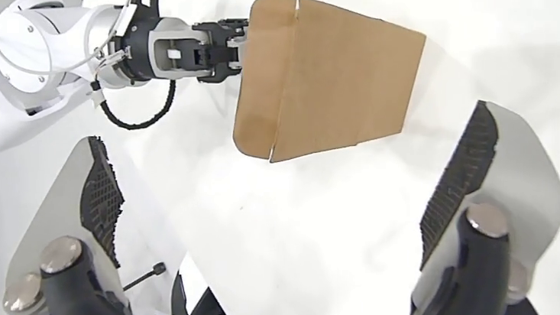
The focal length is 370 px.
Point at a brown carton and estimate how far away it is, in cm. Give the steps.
Location: (328, 79)
Opposite edges: (304, 155), (342, 9)
Size in the image = √((342 − 304)² + (155 − 9)²) = 151 px
Real size ≈ 7.7 cm
Depth = focal length × real size ÷ size in the image = 370 × 7.7 ÷ 151 = 18.9 cm
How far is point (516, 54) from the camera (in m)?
0.242
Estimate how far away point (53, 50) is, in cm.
31.8
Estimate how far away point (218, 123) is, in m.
0.443
